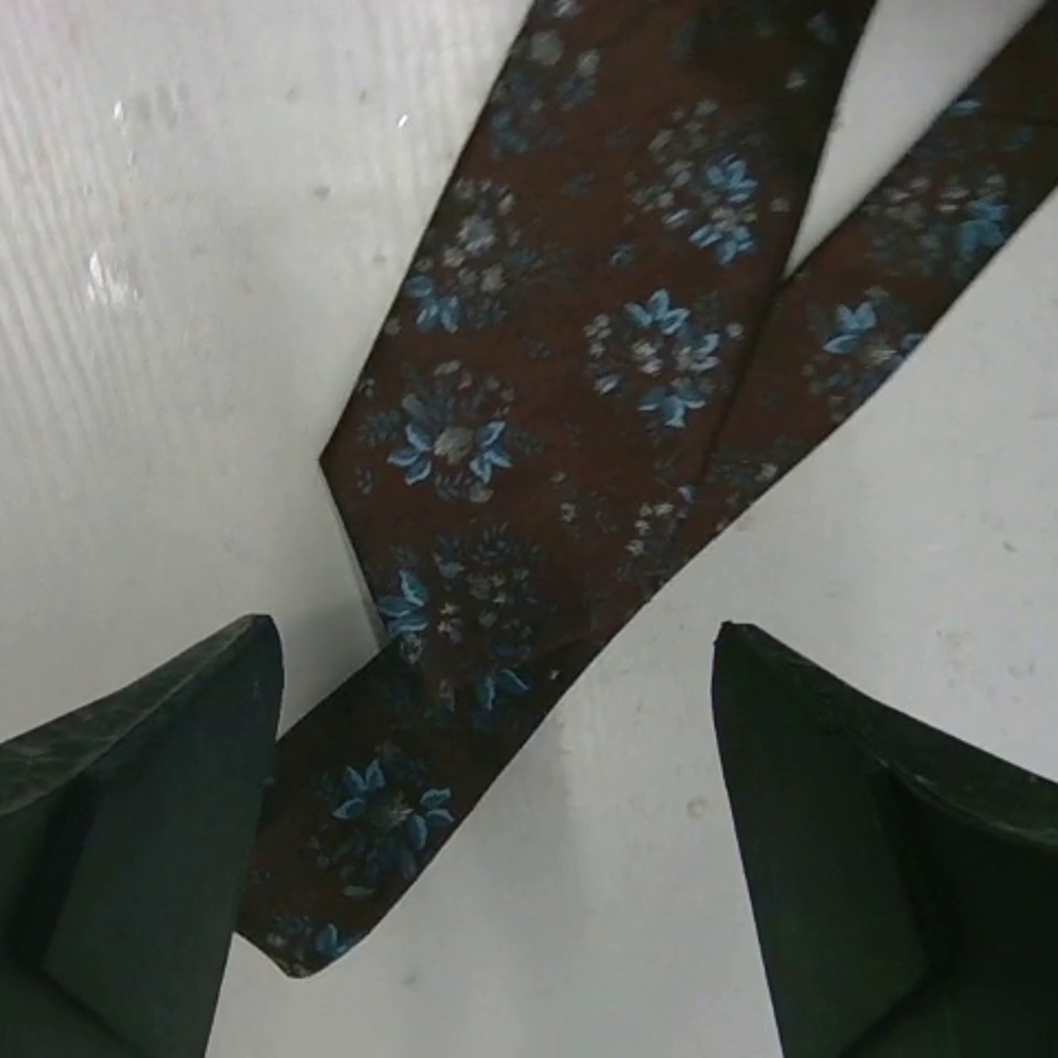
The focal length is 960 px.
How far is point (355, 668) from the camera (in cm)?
22.4
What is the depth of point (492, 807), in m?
0.240
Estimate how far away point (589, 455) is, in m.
0.208
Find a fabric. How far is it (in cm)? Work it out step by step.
Pixel: (607, 375)
Opposite edges: (440, 203), (760, 493)
Size in pixels = √((760 - 440)² + (493 - 203)²) = 432 px
True size ≈ 9.6 cm
Depth = focal length × true size / size in pixels = 960 × 9.6 / 432 = 21.3 cm
